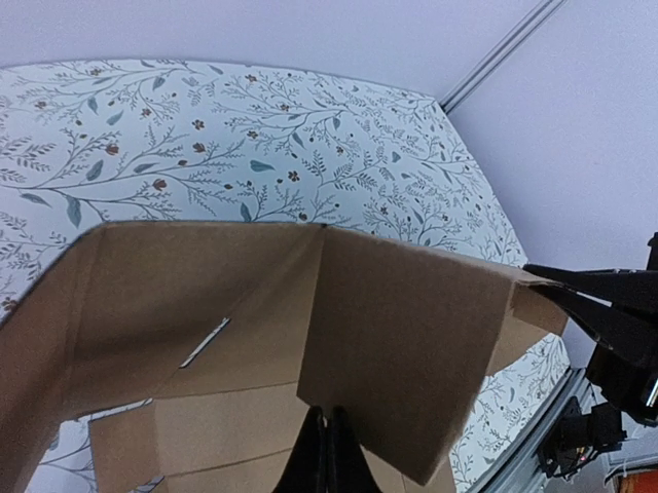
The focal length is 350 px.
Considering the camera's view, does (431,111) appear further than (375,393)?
Yes

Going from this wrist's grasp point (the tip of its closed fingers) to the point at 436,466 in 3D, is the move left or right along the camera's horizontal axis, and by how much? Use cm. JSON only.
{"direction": "right", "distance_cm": 2.6}

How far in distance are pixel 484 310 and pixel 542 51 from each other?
32.85 inches

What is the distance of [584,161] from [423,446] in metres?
0.757

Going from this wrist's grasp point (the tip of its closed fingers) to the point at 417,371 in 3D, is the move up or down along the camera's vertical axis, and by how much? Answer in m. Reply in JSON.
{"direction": "up", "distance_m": 0.023}

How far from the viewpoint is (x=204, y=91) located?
44.2 centimetres

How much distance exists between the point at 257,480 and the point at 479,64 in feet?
2.948

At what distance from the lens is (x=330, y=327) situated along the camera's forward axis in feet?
0.312

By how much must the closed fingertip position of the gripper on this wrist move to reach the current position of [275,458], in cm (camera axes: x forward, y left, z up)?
(15.3, 4.1, -12.4)

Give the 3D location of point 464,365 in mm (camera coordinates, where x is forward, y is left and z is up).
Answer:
(66, -29, -26)

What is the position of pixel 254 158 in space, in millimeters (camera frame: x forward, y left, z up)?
(431, 90, 105)

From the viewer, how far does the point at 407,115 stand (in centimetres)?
67.8

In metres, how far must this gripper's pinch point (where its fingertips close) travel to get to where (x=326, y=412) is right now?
0.003

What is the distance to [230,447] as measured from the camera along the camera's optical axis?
0.228 metres

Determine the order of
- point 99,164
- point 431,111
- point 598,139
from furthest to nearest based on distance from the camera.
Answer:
point 431,111 → point 598,139 → point 99,164

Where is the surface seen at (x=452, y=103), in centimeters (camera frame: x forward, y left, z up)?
(81.3, -32.6, 35.4)

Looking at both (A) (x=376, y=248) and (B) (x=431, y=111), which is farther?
(B) (x=431, y=111)

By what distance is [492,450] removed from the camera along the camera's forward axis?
399 mm

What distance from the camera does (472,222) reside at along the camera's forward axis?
613mm

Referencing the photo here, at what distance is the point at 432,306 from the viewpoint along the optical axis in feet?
0.238

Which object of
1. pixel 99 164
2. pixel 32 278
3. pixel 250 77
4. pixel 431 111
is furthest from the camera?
pixel 431 111

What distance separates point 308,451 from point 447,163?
0.676m

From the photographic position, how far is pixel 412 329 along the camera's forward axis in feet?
0.247

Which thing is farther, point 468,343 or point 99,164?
point 99,164

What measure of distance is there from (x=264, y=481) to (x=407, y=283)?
0.251 metres

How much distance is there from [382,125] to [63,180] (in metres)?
0.516

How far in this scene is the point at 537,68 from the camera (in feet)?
2.060
